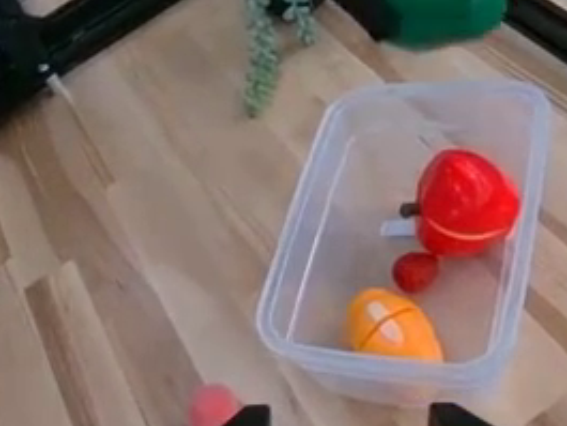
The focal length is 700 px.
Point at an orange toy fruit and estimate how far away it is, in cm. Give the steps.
Position in the image: (390, 330)
Edges: (348, 318), (433, 328)
Apparent span = √((433 − 348)² + (328 − 318)²) = 86 px
Physical span ≈ 4.5 cm
Distance from the camera = focal length × physical span ÷ apparent span = 700 × 4.5 ÷ 86 = 36.6 cm
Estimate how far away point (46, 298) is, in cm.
50.6
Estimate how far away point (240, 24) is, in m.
0.603
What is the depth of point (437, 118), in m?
0.397
